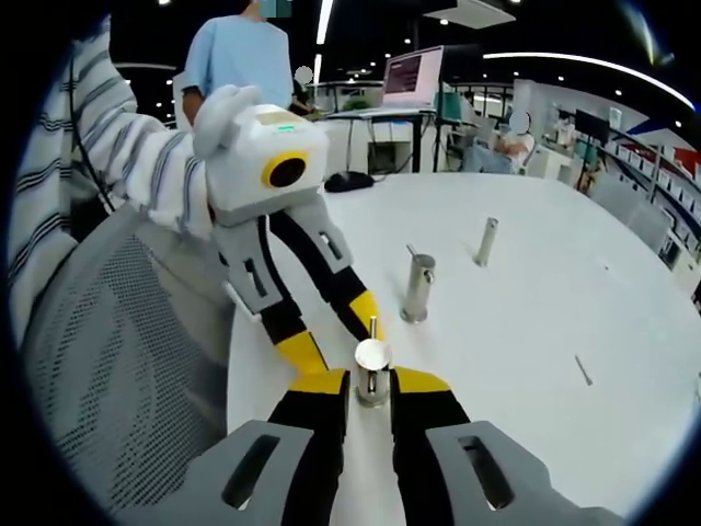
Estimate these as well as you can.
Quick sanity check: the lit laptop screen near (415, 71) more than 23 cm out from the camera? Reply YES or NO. YES
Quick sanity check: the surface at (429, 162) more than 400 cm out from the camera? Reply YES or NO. NO
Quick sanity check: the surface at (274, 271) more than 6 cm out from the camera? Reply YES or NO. YES
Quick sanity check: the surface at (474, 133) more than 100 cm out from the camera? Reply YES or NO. YES
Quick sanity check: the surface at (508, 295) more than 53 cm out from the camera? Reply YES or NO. NO
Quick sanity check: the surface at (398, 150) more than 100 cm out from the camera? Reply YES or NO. YES
